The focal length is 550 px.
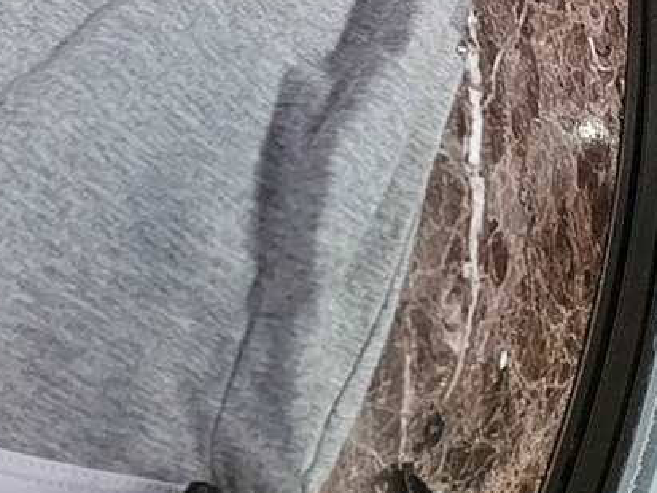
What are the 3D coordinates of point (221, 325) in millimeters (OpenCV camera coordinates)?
(-22, 16, 112)

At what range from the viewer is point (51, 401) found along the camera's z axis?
0.09 m

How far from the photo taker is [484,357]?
160 mm

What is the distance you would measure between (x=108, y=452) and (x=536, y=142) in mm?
158

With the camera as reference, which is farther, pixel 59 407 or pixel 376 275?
pixel 376 275

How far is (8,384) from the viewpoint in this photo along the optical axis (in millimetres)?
86

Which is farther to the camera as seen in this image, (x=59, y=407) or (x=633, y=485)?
(x=633, y=485)

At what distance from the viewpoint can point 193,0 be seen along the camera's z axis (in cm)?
10.5

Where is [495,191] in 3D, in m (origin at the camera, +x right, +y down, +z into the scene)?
(0.052, -0.017, 0.164)

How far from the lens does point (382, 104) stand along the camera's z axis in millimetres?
118

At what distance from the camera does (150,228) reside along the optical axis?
104 mm

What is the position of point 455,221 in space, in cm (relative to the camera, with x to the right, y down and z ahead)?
(3.7, -0.7, 15.5)

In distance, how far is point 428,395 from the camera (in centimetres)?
14.9

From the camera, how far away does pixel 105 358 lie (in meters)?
0.10

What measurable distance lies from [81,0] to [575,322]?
7.18 inches

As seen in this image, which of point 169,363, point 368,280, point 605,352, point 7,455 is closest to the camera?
point 7,455

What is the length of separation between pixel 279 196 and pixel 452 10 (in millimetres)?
69

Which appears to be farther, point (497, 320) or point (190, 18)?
point (497, 320)

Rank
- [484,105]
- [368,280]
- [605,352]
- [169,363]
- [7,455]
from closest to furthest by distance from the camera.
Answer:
1. [7,455]
2. [169,363]
3. [368,280]
4. [484,105]
5. [605,352]

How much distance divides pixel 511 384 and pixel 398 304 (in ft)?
0.18

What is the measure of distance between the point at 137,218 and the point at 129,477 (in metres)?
0.05

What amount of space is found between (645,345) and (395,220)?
0.493 ft

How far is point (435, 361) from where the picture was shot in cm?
15.1
